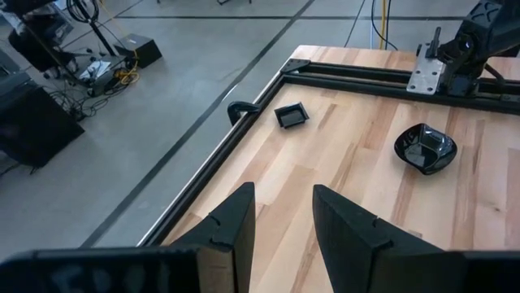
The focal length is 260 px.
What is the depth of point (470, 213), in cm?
36.3
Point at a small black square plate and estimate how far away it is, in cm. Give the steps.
Position in the image: (291, 114)
Edge pixels: (278, 119), (305, 110)
Apparent size = sqrt((305 - 278)^2 + (119 - 110)^2) = 28 px
Actual size: about 6.1 cm
Distance from the camera = focal length * actual size / apparent size = 260 * 6.1 / 28 = 56.6 cm
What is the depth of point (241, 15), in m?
3.405
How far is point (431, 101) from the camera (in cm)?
51.0
